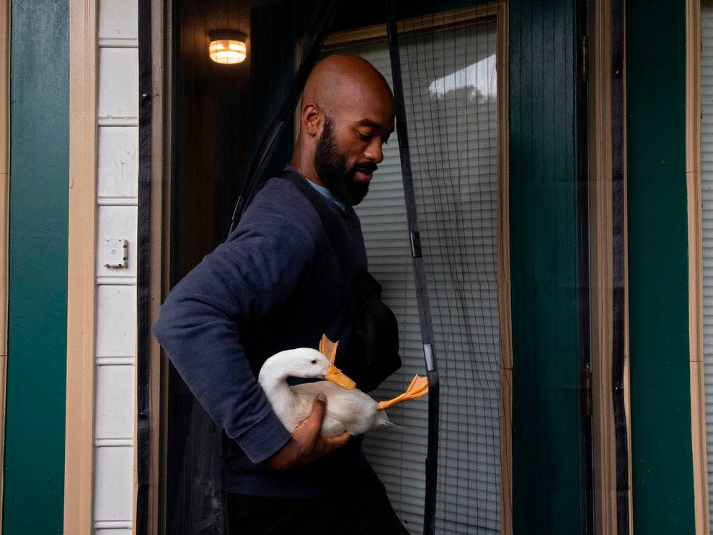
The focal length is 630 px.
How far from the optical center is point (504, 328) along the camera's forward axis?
4.89 ft

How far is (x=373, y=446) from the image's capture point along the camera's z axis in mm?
1610

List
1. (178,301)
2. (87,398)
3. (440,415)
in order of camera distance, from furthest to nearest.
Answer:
(87,398) > (440,415) > (178,301)

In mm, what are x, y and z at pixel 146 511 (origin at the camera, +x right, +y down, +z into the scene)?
(-512, 595, 1530)

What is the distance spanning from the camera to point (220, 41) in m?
1.59

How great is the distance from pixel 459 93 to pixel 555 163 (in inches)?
12.2

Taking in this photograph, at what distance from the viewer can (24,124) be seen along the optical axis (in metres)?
1.85

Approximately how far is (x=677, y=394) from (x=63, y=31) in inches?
82.0

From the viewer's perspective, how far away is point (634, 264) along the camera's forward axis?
184 cm

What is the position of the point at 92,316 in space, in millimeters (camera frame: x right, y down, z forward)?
(-728, 136, 1727)

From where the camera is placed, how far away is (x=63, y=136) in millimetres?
1844

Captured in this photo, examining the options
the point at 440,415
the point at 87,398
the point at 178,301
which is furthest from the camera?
the point at 87,398

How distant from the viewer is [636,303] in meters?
1.85

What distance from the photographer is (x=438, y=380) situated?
4.39 ft

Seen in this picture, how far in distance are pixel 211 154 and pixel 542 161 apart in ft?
2.69

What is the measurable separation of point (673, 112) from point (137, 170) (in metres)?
1.53

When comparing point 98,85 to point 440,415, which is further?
point 98,85

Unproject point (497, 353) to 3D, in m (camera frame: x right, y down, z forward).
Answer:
(0.33, 0.20, 1.48)

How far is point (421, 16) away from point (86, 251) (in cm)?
108

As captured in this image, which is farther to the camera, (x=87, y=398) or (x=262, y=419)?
(x=87, y=398)

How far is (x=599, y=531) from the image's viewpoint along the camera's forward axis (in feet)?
5.07

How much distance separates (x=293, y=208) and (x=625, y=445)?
0.99 metres
